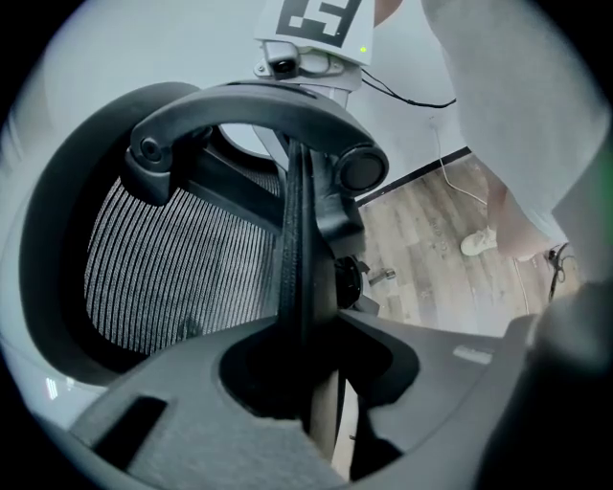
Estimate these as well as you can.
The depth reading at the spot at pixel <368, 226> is 40.5 inches.
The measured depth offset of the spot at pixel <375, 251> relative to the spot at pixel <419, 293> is 10.4 inches.
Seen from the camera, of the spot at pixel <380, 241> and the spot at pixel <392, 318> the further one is the spot at pixel <380, 241>.
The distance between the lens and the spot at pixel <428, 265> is 26.5 inches.
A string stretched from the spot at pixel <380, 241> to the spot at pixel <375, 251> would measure 2.9 inches.
